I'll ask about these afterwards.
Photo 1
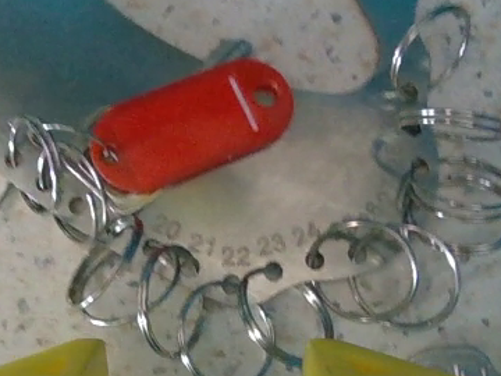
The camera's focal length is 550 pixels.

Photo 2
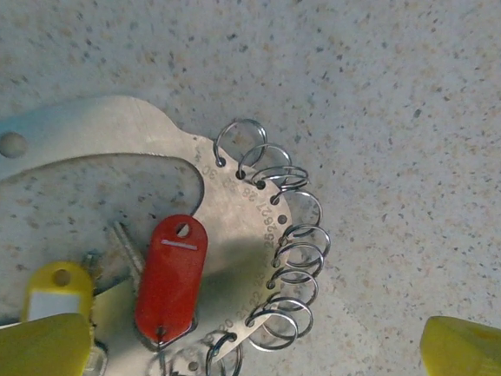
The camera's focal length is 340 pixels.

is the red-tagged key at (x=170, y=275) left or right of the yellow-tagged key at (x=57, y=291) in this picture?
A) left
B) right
B)
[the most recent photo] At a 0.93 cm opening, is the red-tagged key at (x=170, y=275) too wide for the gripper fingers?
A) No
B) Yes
B)
